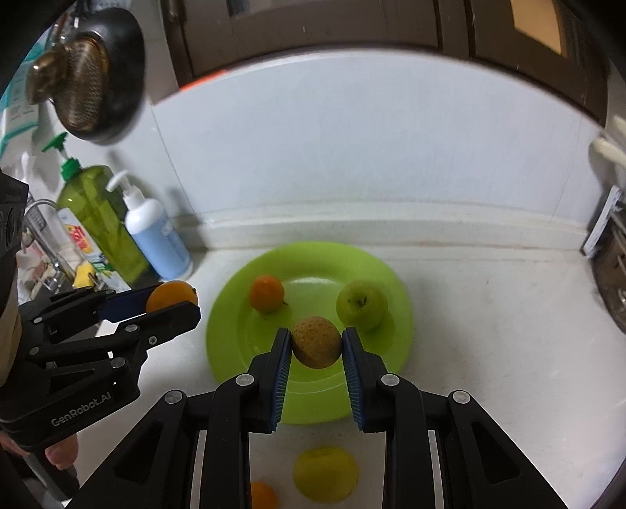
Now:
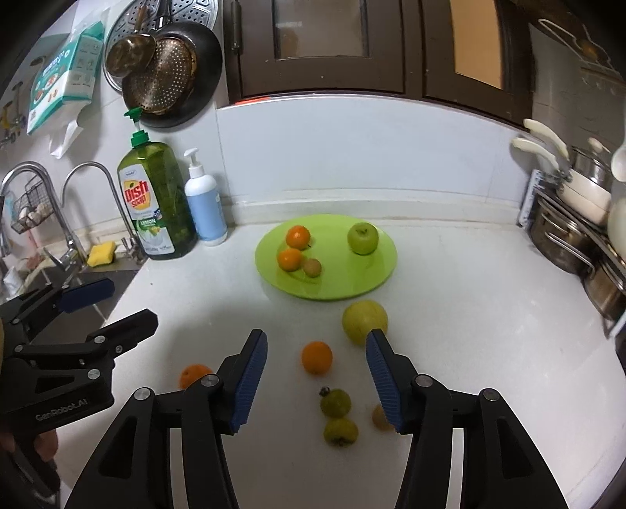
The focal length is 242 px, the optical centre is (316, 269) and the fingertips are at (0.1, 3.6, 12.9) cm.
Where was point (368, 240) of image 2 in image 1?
[367, 313]
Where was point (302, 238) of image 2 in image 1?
[268, 298]
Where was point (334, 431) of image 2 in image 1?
out of view
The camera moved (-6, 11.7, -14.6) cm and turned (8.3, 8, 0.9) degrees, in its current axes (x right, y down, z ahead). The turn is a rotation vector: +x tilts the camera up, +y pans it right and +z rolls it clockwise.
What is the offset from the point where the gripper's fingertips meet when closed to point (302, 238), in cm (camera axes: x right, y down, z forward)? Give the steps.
In image 1: (268, 298)
Lens distortion: small
Corrected for the turn = (268, 298) rotated by (-8.3, -8, -0.9) degrees = (230, 337)
Parallax in y = 337 − 238 = 99 px
Pixels from centre = 337 − 269 = 68 px
Depth = (focal length × move down − pixels from centre × move ahead) / parallax = (242 × 11.7 − 68 × (-14.6)) / 99 = (2831.4 − (-992.8)) / 99 = 3824.2 / 99 = 38.6 cm
Right of the camera = (x − centre x) × depth / focal length = (302 − 316) × 38.6 / 242 = -2.2 cm
Down from the camera = (y − centre y) × depth / focal length = (238 − 269) × 38.6 / 242 = -4.9 cm
Offset = (right, down, depth) − fingertips = (-2.2, -4.9, 38.6) − (0.1, 3.6, 12.9) = (-2.3, -8.5, 25.7) cm
Between the fingers? no
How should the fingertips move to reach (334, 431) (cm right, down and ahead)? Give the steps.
In image 1: out of view, so can't triangulate
Depth ≈ 16.6 cm
Right of the camera ≈ 1.5 cm
Down from the camera ≈ 13.3 cm
Offset = (right, down, depth) − fingertips = (1.5, 13.3, 16.6) − (0.1, 3.6, 12.9) = (1.4, 9.7, 3.7) cm
Between the fingers? no
